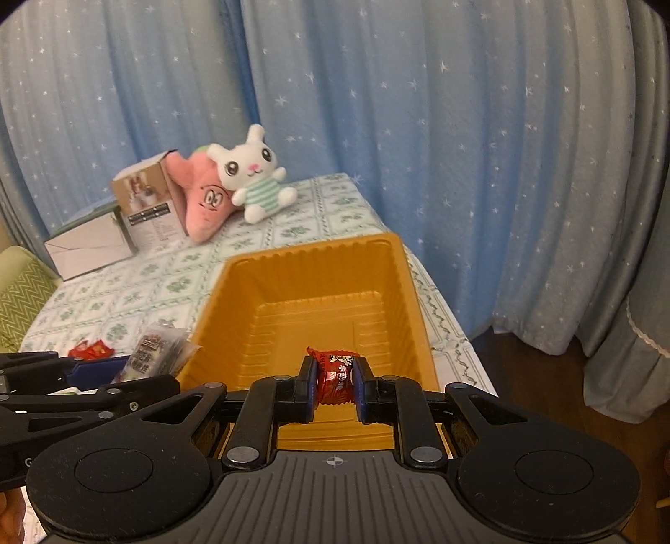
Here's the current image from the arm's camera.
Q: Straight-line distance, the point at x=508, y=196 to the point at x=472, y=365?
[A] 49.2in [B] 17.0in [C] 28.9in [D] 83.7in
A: [C]
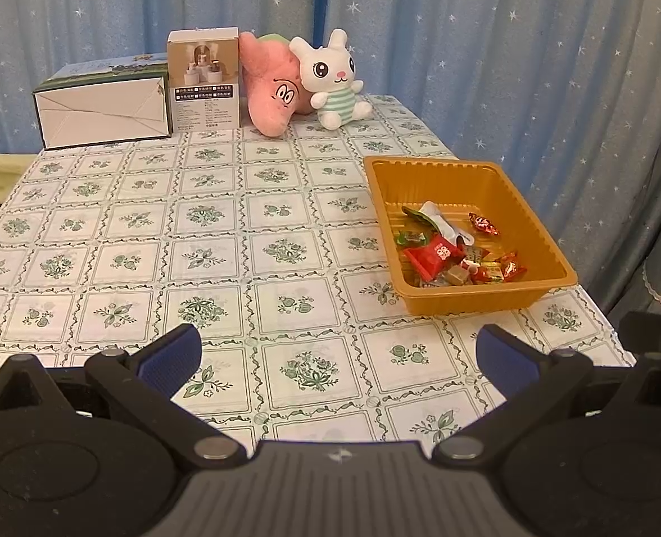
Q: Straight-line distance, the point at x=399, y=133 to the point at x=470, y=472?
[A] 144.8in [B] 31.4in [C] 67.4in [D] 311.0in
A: [B]
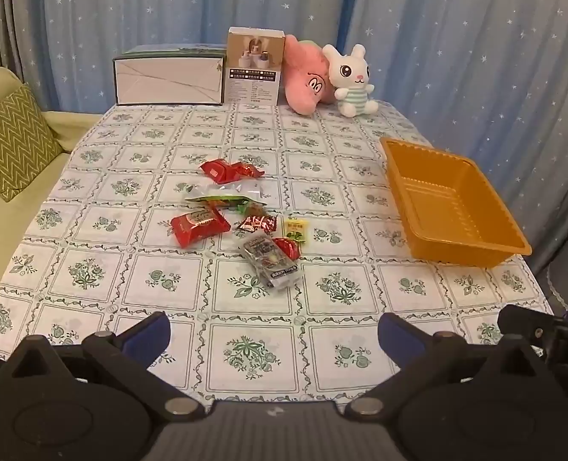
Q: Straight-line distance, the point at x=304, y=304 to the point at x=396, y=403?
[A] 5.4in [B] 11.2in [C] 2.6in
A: [B]
